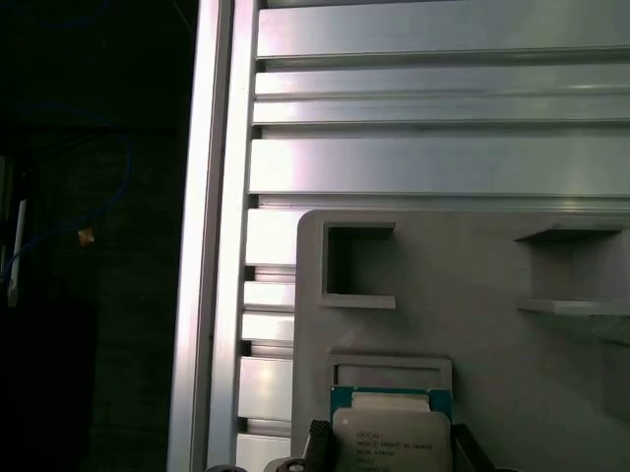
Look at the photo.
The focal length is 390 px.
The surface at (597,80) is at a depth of 19.5 cm.
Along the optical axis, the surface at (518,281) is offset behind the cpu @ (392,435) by 6.1 cm.
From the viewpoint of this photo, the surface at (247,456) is 19.5 cm away.
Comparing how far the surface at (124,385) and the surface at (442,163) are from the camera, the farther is the surface at (124,385).
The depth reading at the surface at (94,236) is 109.2 cm.
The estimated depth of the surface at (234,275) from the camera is 20.4 cm.
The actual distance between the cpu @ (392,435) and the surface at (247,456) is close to 10.9 cm.
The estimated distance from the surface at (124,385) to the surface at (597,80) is 117.5 cm.
